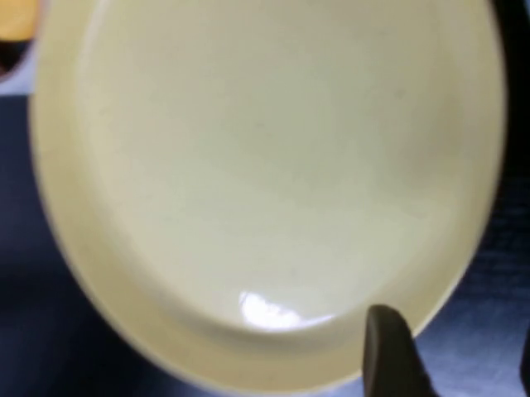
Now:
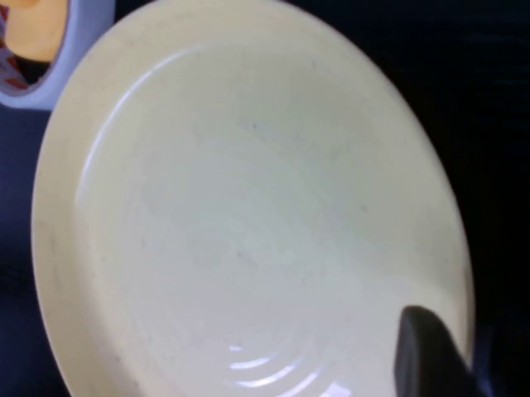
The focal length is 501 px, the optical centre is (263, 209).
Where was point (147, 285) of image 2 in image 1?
[127, 244]
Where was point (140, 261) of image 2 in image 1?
[117, 224]
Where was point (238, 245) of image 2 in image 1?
[203, 187]
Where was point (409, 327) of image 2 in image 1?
on the gripper
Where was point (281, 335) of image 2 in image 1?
[254, 259]
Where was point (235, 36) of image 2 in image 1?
out of view
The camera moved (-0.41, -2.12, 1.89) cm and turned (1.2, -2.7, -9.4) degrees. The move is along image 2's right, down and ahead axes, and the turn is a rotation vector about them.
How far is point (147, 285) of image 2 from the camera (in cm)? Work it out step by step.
Match in image 1: (127, 244)
Lens distortion: small
With the camera's turn undone = (127, 244) rotated by (-1.2, 2.7, 9.4) degrees = (147, 233)
Disparity in y = 233 - 285 = -52 px
Pixels from centre = 233 - 209 = 24 px
Depth = (focal length * move down - pixels from centre * move ahead) / disparity = (501 * (-2.12) - 24 * 1.89) / (-52) = (-1062.12 - 45.36) / (-52) = -1107.48 / (-52) = 21.3 cm
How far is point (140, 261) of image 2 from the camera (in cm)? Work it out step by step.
Match in image 1: (117, 224)
Lens distortion: small
With the camera's turn undone = (117, 224) rotated by (-1.2, 2.7, 9.4) degrees = (141, 212)
Disparity in y = 212 - 261 = -49 px
Pixels from centre = 212 - 209 = 3 px
Depth = (focal length * move down - pixels from centre * move ahead) / disparity = (501 * (-2.12) - 3 * 1.89) / (-49) = (-1062.12 - 5.67) / (-49) = -1067.79 / (-49) = 21.8 cm
